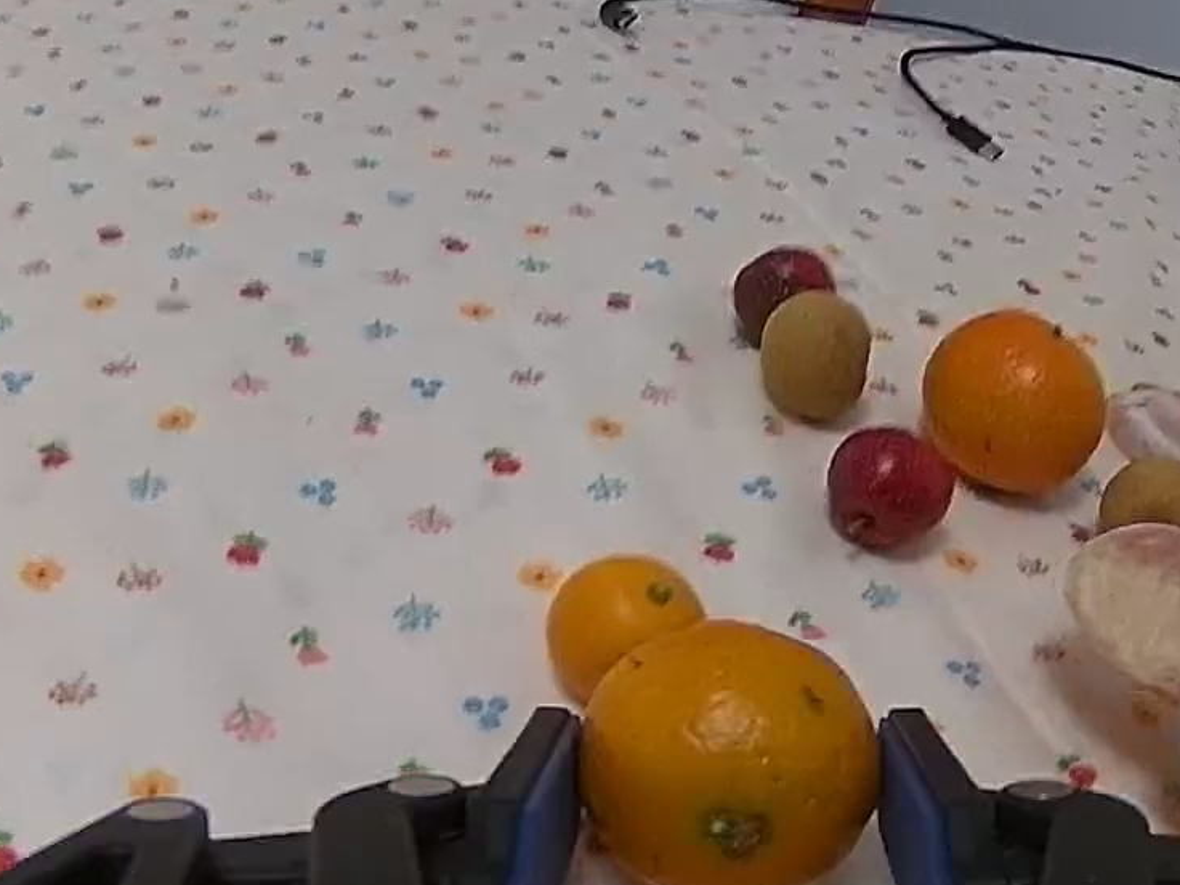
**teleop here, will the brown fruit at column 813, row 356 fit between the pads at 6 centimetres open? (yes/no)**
yes

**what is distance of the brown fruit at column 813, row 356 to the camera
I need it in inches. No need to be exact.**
10

